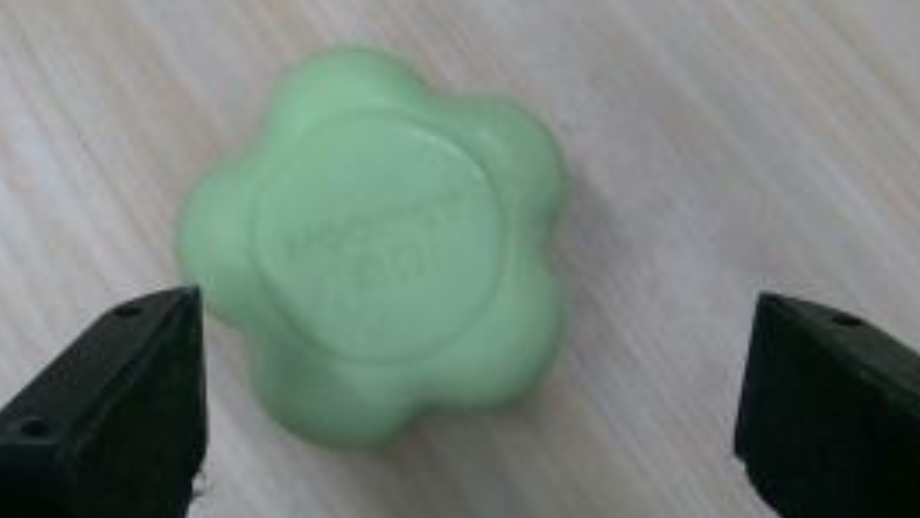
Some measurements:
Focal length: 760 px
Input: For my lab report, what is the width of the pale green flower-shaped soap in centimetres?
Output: About 5.7 cm.
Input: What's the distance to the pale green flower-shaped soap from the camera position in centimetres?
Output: About 11.5 cm.
